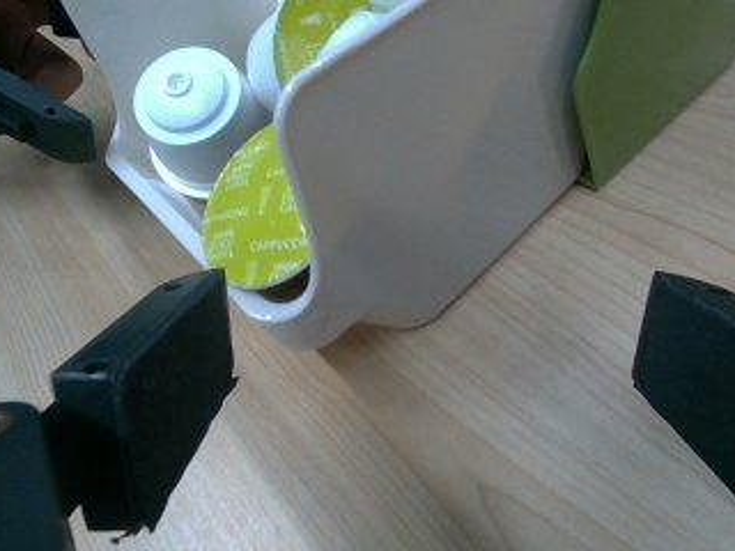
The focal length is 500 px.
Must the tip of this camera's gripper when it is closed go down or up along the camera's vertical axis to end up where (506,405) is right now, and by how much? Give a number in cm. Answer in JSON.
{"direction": "down", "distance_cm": 3.6}

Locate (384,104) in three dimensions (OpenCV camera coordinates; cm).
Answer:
(0.4, -3.7, 10.7)

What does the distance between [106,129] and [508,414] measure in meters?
0.301

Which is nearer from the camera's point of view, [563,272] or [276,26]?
[276,26]

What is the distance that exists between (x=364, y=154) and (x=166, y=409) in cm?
6.9

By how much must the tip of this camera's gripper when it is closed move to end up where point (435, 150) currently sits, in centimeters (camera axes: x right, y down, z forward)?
(0.5, -3.9, 1.6)

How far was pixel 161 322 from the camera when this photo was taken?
0.214 feet

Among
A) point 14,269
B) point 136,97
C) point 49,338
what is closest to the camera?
point 136,97

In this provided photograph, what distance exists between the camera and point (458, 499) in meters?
0.146

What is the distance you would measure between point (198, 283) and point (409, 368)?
11.0cm

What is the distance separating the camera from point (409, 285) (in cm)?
15.6

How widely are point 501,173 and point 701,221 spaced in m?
0.092

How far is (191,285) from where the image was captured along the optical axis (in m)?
0.076

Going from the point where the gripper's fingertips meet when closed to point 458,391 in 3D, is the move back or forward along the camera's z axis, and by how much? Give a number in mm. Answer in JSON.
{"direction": "forward", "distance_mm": 54}

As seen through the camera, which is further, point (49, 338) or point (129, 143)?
point (49, 338)

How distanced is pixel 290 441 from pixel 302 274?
2.51 inches

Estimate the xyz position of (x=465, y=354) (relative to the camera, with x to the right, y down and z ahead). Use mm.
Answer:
(34, 28, 174)

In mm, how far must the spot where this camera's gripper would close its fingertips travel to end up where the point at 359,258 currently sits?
25

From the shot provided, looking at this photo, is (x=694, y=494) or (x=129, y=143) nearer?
(x=694, y=494)

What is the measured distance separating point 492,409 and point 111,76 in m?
0.181

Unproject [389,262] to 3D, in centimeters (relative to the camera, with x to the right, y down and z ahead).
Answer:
(0.6, -0.4, 14.1)

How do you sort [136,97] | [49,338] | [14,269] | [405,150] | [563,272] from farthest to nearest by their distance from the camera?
[14,269], [49,338], [563,272], [136,97], [405,150]

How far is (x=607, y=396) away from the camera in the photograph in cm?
15.5

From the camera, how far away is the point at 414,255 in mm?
149

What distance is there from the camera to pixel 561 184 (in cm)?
19.8

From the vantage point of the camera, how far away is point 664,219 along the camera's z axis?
0.192 m

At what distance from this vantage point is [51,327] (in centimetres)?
22.3
